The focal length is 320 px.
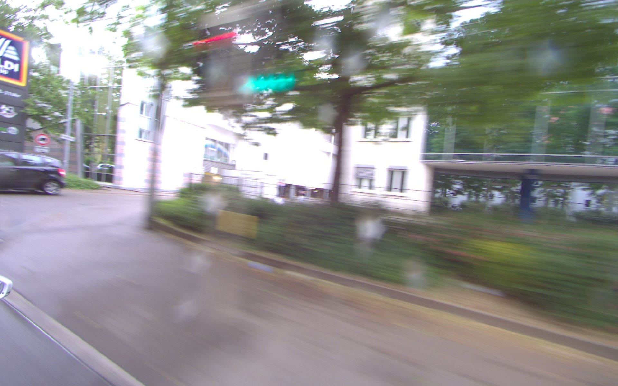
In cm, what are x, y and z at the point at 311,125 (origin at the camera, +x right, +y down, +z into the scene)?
(2, -149, 651)

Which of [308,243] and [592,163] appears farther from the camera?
[592,163]

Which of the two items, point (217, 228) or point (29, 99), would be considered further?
point (29, 99)

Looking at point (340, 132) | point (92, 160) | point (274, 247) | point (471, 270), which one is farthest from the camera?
point (92, 160)

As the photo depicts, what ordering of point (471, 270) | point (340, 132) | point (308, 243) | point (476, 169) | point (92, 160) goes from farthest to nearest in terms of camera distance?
point (92, 160) → point (476, 169) → point (340, 132) → point (308, 243) → point (471, 270)

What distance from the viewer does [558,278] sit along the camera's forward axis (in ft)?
12.9

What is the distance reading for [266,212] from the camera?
7362mm

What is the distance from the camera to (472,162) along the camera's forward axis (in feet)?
52.7

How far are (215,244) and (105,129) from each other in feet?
69.4

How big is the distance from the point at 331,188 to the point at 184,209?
13.2 ft

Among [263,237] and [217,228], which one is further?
[217,228]

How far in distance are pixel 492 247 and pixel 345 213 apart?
8.64 ft

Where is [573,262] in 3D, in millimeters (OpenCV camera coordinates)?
(3543, 794, 4274)

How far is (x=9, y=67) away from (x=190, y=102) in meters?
16.6

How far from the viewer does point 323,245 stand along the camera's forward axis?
5.86 metres

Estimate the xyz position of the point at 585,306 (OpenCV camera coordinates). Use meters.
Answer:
(3.27, 1.20, 3.77)

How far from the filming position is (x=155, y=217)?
25.6ft

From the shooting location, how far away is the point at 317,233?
19.6 feet

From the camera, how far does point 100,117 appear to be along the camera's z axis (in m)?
22.3

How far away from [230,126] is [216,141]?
31.7m

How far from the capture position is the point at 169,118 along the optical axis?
23825 millimetres

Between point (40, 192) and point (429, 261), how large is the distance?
53.4 ft

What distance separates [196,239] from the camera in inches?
270
